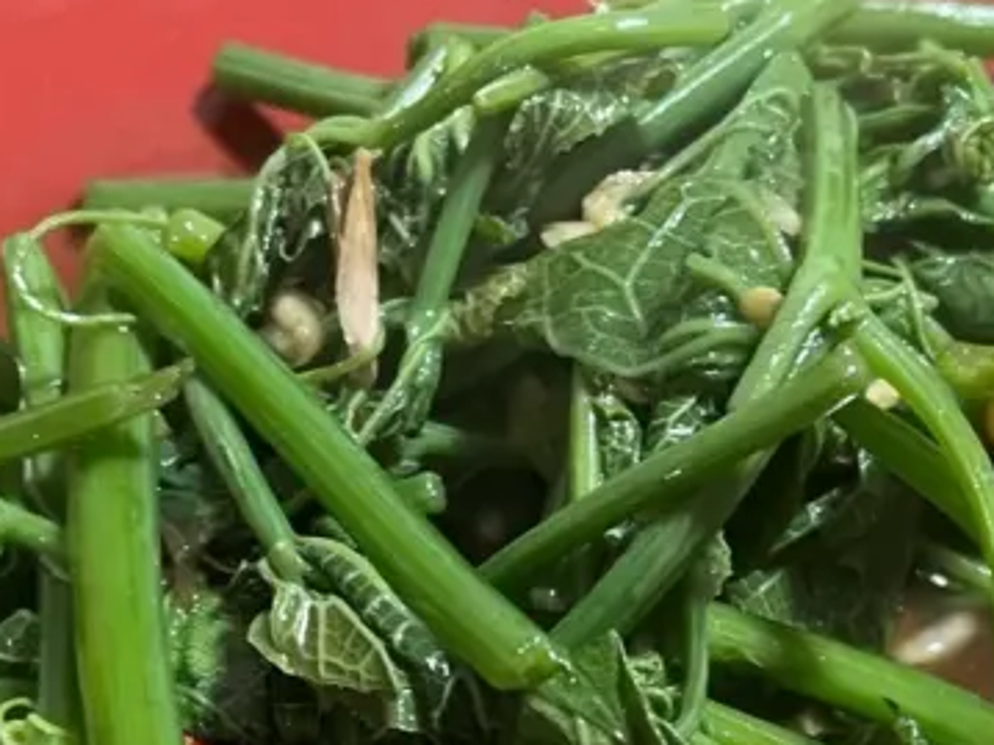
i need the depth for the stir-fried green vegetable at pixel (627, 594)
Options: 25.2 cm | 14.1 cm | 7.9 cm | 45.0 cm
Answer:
25.2 cm
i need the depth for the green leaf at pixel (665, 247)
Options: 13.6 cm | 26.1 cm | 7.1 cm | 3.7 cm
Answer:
26.1 cm
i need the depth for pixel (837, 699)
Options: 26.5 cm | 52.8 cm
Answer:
26.5 cm
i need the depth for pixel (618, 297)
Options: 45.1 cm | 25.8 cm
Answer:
25.8 cm
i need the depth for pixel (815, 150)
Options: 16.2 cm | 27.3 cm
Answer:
27.3 cm
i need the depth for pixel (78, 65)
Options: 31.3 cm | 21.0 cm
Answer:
31.3 cm
